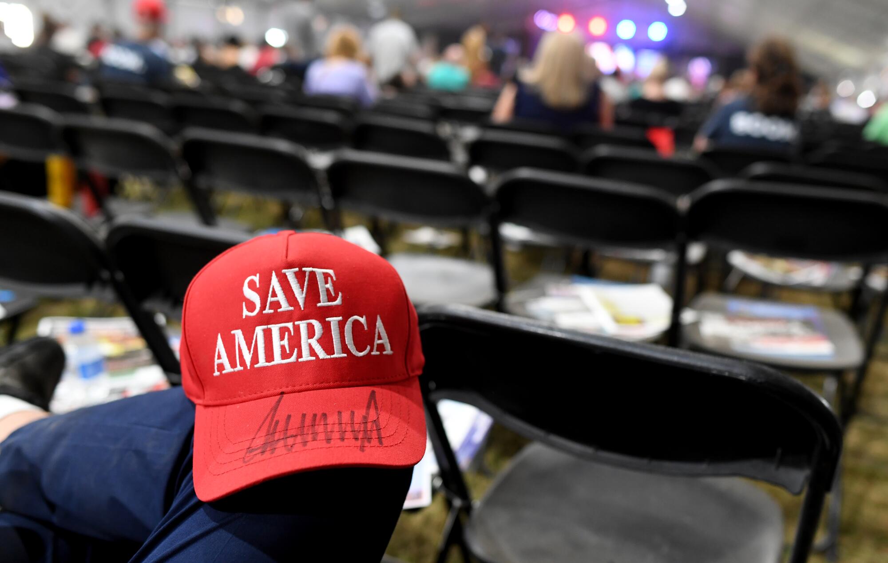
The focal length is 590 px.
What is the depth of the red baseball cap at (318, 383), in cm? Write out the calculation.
Opposite edges: (285, 230), (285, 476)
Actual span ≈ 24.0 cm
Span in the image = 476 - 230 = 246 px
Distance = focal length × actual span / span in the image = 590 × 24.0 / 246 = 57.6 cm
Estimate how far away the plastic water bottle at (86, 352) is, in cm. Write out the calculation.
Opposite edges: (71, 321), (95, 377)
Actual span ≈ 15.7 cm
Span in the image = √((95 - 71)² + (377 - 321)²) = 61 px
Distance = focal length × actual span / span in the image = 590 × 15.7 / 61 = 151.9 cm
